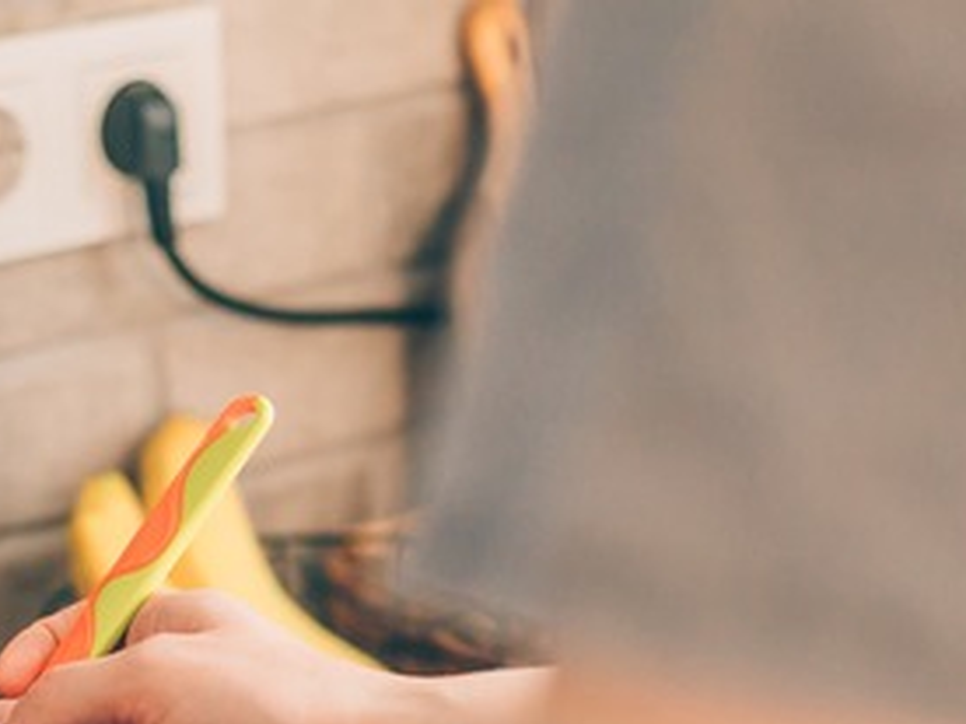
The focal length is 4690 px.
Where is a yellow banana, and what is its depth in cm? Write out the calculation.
Pixel: (229, 547)
Edge pixels: (145, 445), (372, 666)
Apparent size = sqrt((372 - 145)^2 + (666 - 445)^2) = 317 px
True size ≈ 10.3 cm
Depth = focal length * true size / apparent size = 4690 * 10.3 / 317 = 152.4 cm
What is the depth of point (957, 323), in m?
0.788
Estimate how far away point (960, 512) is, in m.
0.790
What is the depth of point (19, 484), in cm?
153.8
